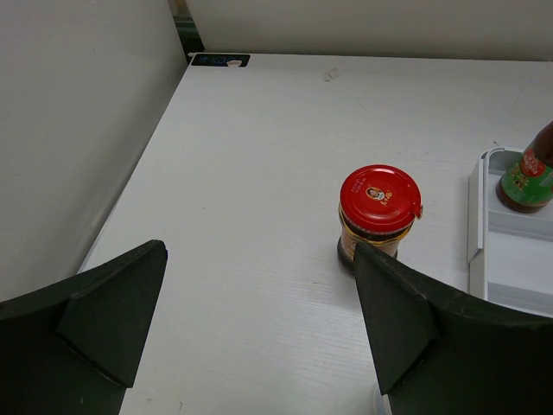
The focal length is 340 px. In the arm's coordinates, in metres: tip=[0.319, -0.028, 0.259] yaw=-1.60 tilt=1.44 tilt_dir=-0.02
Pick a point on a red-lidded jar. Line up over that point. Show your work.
Red-lidded jar: at (378, 209)
Spot straight below the gripper: (292, 349)
Error right in the picture ≈ 0.083 m
Error up in the picture ≈ 0.083 m
Picture right, in the arm's axes = (cos(yaw), sin(yaw)) = (cos(-1.60), sin(-1.60)) = (-0.029, -1.000)
Picture up, in the arm's axes = (-sin(yaw), cos(yaw)) = (1.000, -0.029)
Move = error right × picture right + error up × picture up = 0.083 × (-0.029, -1.000) + 0.083 × (1.000, -0.029) = (0.081, -0.085) m
Target = tip + move = (0.319, -0.028) + (0.081, -0.085) = (0.400, -0.113) m
Length of the move = √(0.081² + (-0.085)²) = 0.117 m
Lined up before moving (within 0.02 m)? 0.117 ≥ 0.02, so no
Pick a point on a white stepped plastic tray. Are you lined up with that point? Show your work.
White stepped plastic tray: at (510, 246)
Spot straight below the gripper: (292, 349)
Error right in the picture ≈ 0.246 m
Error up in the picture ≈ 0.099 m
Picture right, in the arm's axes = (cos(yaw), sin(yaw)) = (cos(-1.60), sin(-1.60)) = (-0.029, -1.000)
Picture up, in the arm's axes = (-sin(yaw), cos(yaw)) = (1.000, -0.029)
Move = error right × picture right + error up × picture up = 0.246 × (-0.029, -1.000) + 0.099 × (1.000, -0.029) = (0.092, -0.249) m
Target = tip + move = (0.319, -0.028) + (0.092, -0.249) = (0.411, -0.277) m
Length of the move = √(0.092² + (-0.249)²) = 0.265 m
Lined up (within 0.02 m)? 0.265 ≥ 0.02, so no
